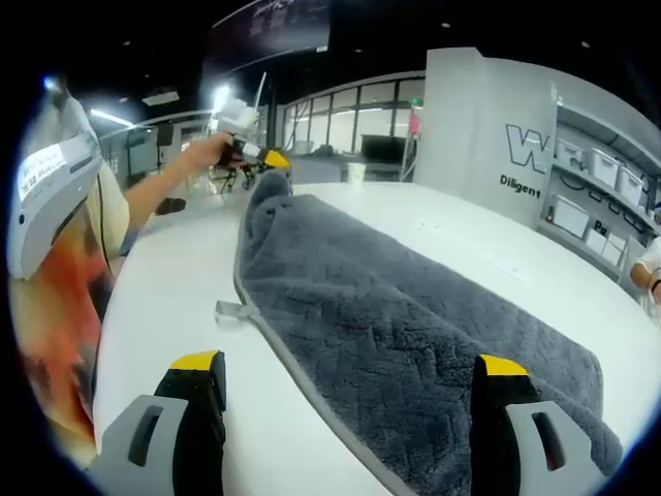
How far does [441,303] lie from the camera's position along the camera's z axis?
22.1 centimetres

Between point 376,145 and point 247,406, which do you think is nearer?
point 247,406

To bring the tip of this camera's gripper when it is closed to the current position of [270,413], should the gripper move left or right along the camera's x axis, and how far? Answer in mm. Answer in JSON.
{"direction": "left", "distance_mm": 58}

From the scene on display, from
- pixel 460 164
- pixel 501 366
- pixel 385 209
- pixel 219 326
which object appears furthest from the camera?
pixel 460 164

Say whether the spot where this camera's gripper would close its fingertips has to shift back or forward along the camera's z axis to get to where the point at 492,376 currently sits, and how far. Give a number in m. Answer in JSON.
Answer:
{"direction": "back", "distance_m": 0.055}

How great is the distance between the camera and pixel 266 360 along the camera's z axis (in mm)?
149

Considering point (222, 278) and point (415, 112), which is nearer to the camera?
point (222, 278)

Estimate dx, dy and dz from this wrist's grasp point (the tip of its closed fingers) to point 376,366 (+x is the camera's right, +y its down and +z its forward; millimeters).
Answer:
(15, 26, 20)

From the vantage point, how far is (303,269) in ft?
0.850

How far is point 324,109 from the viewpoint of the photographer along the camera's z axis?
458.3 centimetres

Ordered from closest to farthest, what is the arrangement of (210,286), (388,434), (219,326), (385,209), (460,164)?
1. (388,434)
2. (219,326)
3. (210,286)
4. (385,209)
5. (460,164)

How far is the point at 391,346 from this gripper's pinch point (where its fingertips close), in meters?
0.051

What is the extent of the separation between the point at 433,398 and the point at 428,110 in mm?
3069

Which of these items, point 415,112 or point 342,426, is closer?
point 342,426

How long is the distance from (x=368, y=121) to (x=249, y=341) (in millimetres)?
4602

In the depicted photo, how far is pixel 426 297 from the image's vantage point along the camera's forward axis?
0.751 feet

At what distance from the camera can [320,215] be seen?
438 mm

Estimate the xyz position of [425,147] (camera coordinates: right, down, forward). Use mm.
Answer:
(1080, -1423, 2441)

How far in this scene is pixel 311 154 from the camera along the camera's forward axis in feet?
8.908

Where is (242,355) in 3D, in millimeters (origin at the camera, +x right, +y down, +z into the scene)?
(-79, 79, 148)

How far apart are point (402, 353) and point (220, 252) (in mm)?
275

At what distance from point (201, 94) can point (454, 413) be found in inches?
259.41

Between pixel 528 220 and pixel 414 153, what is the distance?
1.617 meters

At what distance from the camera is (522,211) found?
5.878 ft

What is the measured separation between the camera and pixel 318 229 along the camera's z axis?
0.370 metres

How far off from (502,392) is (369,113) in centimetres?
469.3

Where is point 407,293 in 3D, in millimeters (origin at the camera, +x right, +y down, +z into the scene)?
(73, 41, 233)
